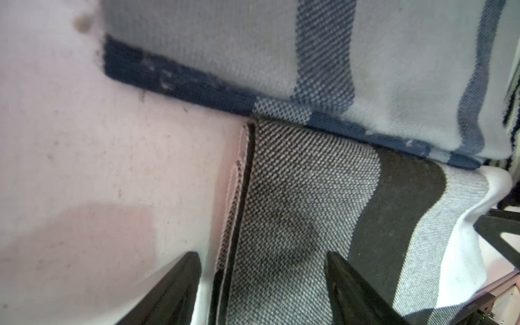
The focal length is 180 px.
Question: Should the arm shift up or down, in the image from its camera, to be aimed at the cloth at (389,73)?
Answer: up

Question: quick check: the cloth at (389,73) left or right of the tool tip
Answer: right

Question: In this picture, how far from the camera is the cloth at (389,73)? Round it.
Answer: 9 cm

